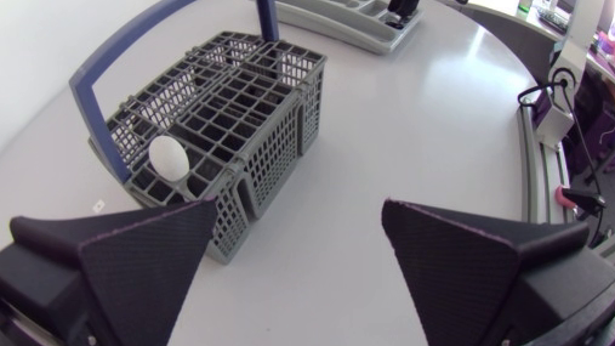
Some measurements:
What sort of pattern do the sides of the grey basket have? A grid of small openings
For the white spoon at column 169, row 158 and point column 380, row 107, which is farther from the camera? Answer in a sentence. Between the white spoon at column 169, row 158 and point column 380, row 107, the greater distance from the camera belongs to point column 380, row 107.
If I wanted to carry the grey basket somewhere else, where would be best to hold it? By its blue handle
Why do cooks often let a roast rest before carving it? Resting helps the meat hold on to its juices when it is cut.
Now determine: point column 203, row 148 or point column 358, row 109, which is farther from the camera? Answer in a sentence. Out of point column 203, row 148 and point column 358, row 109, the one further from the camera is point column 358, row 109.
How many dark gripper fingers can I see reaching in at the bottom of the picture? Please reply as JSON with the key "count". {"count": 2}
